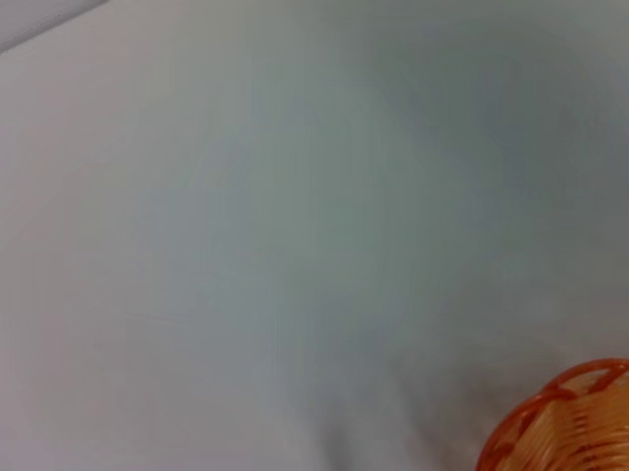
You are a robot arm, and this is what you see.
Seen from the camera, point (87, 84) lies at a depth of 14.1 inches.
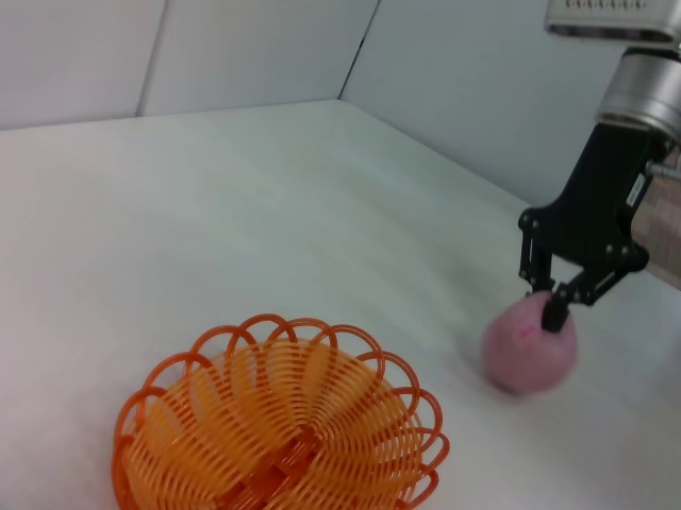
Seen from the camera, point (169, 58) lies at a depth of 23.2 inches.
